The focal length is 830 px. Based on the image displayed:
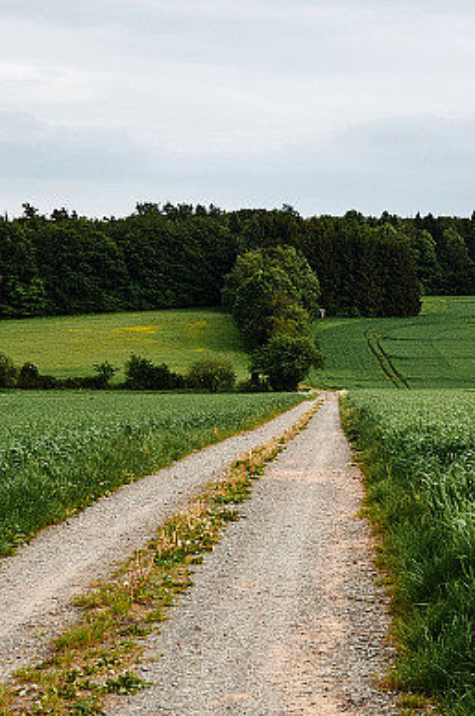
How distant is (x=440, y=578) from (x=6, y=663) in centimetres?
459

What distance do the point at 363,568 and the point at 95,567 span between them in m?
3.80

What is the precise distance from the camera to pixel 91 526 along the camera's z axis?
14916mm

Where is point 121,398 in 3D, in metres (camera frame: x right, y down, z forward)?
(-8.21, 3.16, 60.51)

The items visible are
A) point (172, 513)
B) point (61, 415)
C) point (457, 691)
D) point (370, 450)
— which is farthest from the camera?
point (61, 415)

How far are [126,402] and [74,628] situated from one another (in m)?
45.0

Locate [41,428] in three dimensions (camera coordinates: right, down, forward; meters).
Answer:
(-6.20, 2.37, 27.25)

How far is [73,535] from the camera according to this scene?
46.4 feet

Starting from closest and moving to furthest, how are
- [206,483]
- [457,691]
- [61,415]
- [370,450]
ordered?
[457,691]
[206,483]
[370,450]
[61,415]

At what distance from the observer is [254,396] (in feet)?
215

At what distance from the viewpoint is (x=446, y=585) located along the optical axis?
8.27 m

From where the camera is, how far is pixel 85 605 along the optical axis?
979cm

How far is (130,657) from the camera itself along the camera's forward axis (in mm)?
8155

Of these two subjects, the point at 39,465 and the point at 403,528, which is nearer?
the point at 403,528

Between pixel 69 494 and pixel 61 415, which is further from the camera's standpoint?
pixel 61 415

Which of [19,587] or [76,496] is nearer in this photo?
[19,587]

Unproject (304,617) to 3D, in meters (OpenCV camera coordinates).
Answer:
(0.76, 3.01, 9.28)

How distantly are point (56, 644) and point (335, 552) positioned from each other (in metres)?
5.28

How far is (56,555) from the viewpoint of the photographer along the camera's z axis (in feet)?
41.4

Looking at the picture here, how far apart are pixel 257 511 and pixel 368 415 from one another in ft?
59.4

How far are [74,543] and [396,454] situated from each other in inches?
333

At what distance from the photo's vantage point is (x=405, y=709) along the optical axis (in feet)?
21.2

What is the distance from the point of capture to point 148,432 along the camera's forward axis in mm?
28648
